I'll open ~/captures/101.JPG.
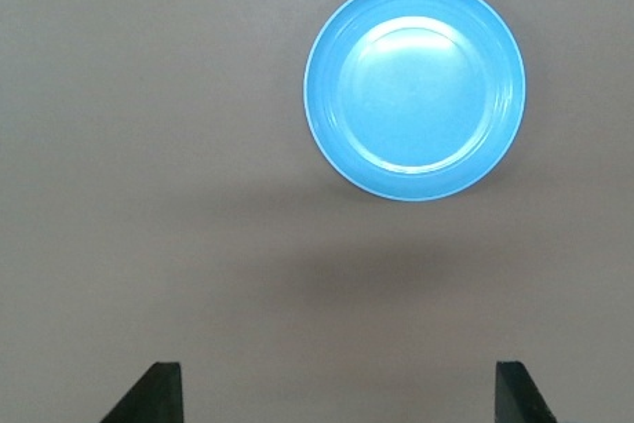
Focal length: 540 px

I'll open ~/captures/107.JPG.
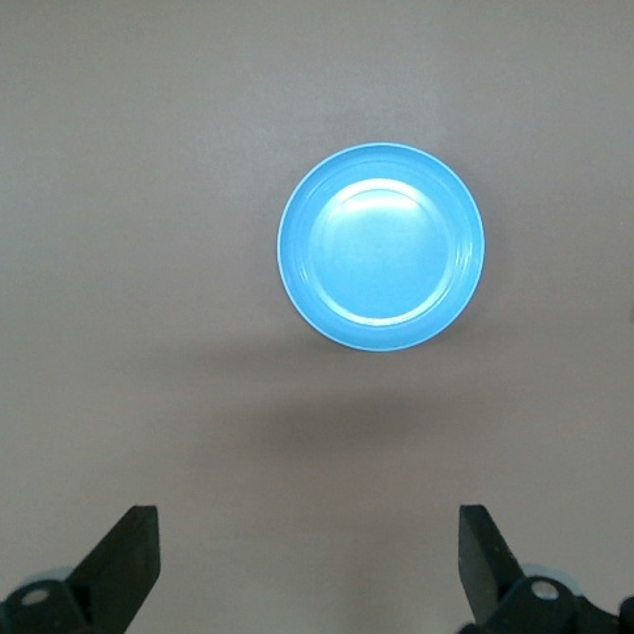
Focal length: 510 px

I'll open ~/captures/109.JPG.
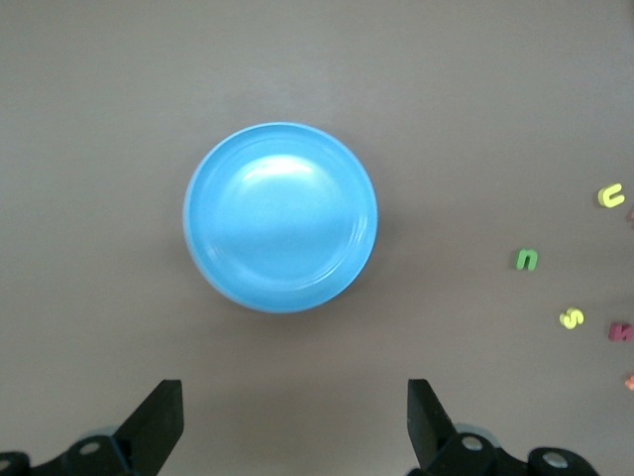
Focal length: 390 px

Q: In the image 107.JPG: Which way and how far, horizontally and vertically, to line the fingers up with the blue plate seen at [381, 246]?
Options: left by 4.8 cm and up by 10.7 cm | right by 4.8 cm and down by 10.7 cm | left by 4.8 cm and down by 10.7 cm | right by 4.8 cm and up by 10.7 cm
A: right by 4.8 cm and up by 10.7 cm
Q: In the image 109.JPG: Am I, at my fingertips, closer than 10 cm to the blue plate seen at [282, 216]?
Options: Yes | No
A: No
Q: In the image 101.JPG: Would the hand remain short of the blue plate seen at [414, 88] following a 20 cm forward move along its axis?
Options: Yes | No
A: Yes
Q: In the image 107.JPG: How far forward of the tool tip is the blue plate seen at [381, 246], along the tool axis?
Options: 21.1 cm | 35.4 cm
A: 35.4 cm
